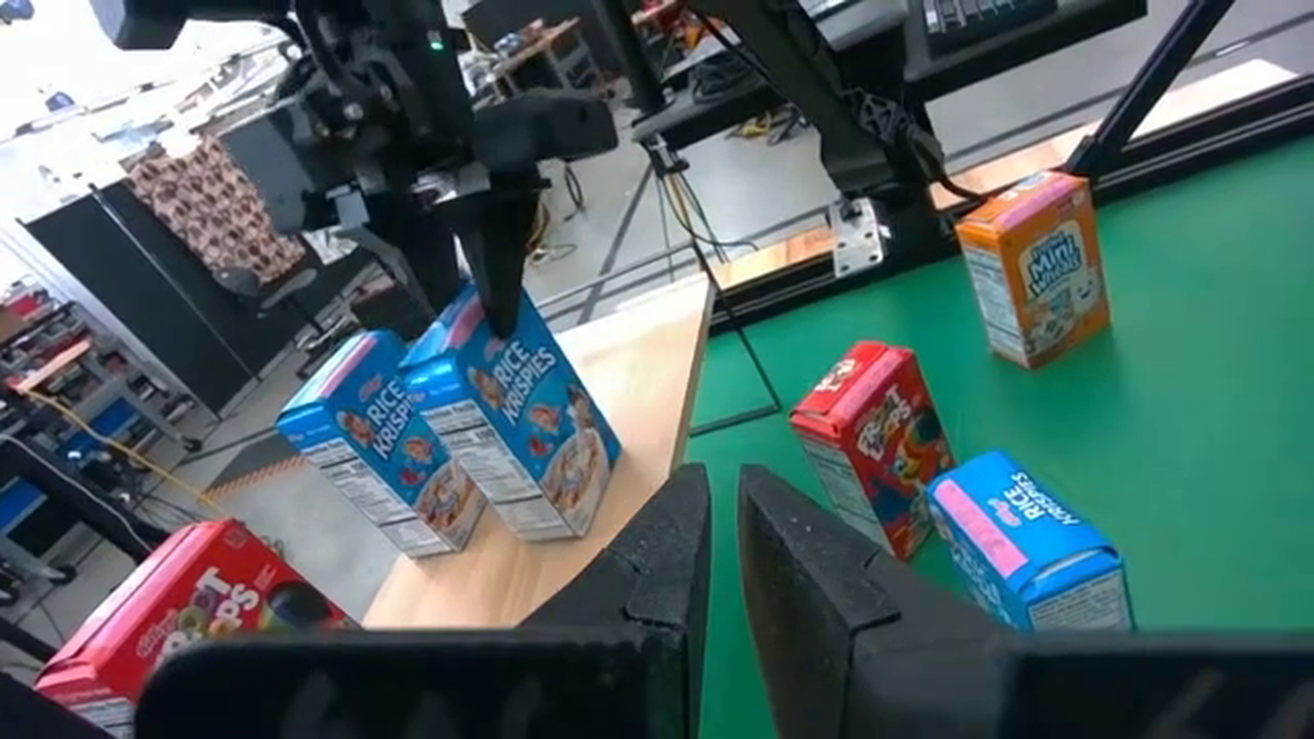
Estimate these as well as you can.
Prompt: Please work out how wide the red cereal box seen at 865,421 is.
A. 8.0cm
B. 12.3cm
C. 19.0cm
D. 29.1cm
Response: A

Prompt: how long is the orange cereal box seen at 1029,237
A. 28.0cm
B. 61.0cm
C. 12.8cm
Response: C

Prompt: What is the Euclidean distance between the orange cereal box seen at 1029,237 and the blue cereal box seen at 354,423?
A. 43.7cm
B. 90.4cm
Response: A

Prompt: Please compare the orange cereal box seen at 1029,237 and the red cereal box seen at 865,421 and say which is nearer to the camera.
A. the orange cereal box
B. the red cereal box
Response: B

